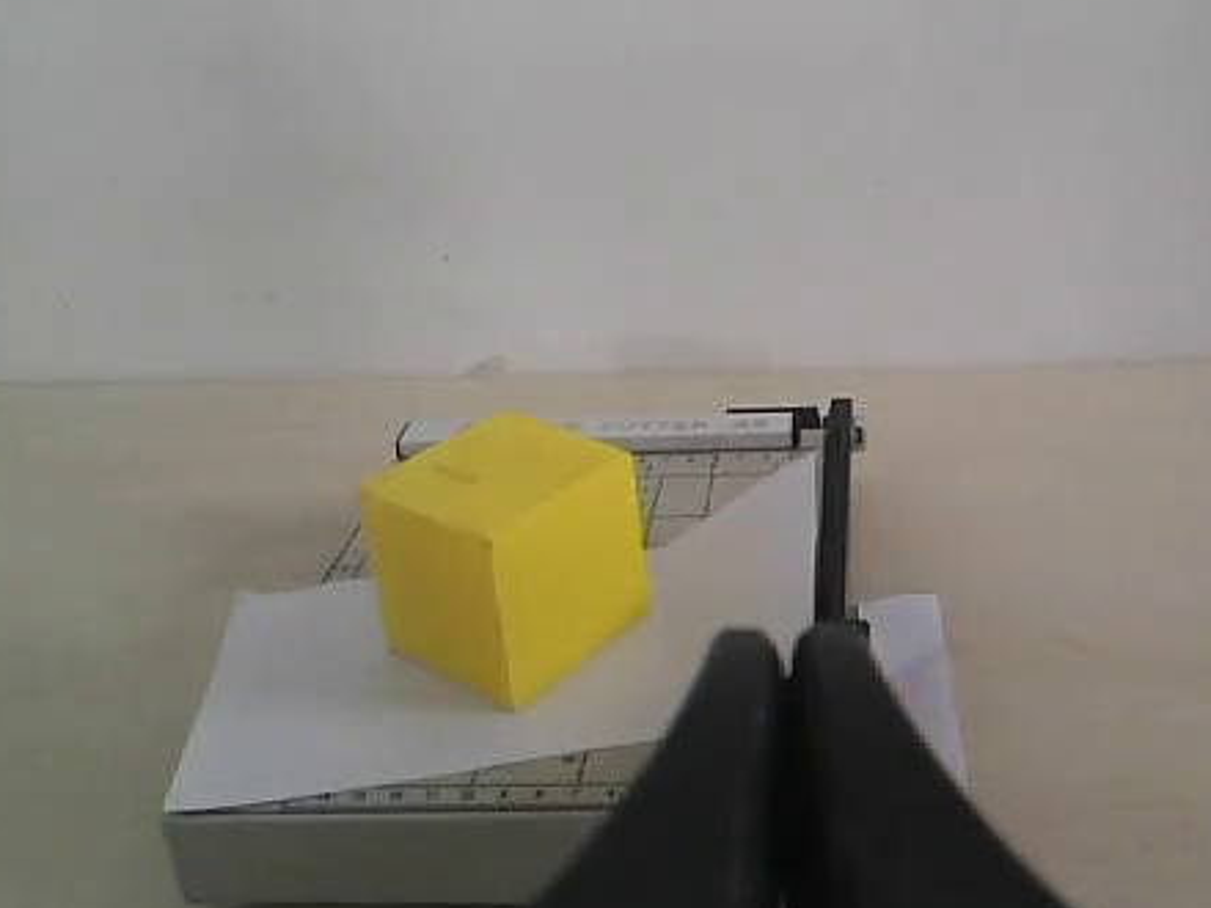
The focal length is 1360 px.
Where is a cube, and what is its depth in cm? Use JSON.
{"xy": [505, 535], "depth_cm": 39.3}
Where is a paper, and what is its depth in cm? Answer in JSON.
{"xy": [315, 708], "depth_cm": 41.8}
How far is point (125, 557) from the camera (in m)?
0.577
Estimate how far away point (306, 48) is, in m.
0.659
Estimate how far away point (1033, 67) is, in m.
0.630
